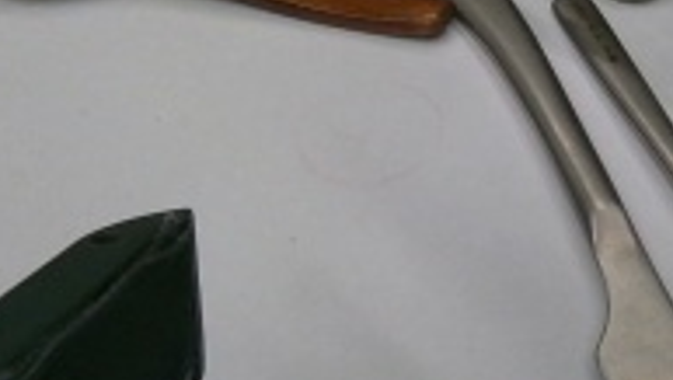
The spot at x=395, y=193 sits 18.8 cm from the camera.
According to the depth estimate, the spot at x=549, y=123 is 18.9 cm from the camera.
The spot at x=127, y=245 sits 8.0 cm from the camera.
